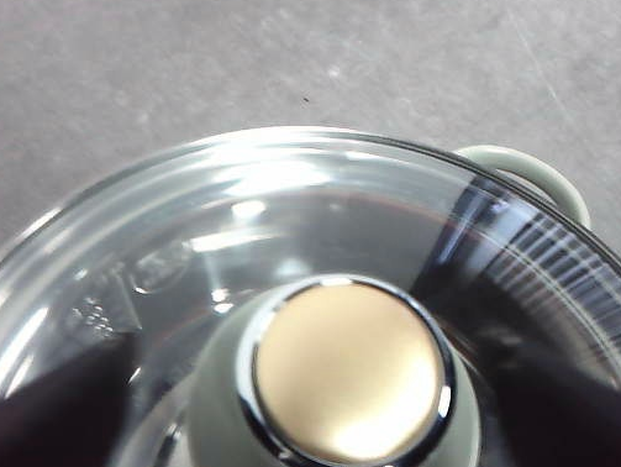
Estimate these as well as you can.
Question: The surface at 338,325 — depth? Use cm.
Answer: 12.4 centimeters

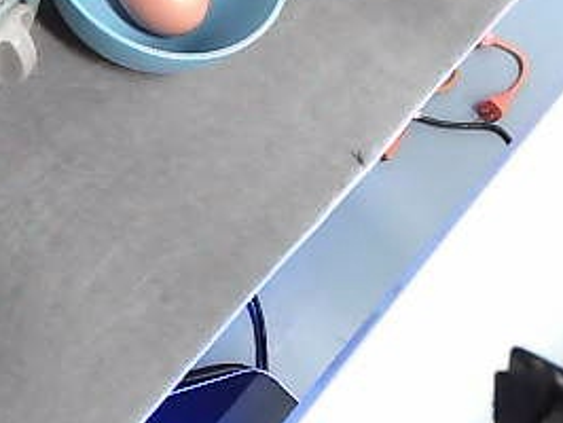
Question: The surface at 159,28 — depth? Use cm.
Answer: 46.5 centimeters

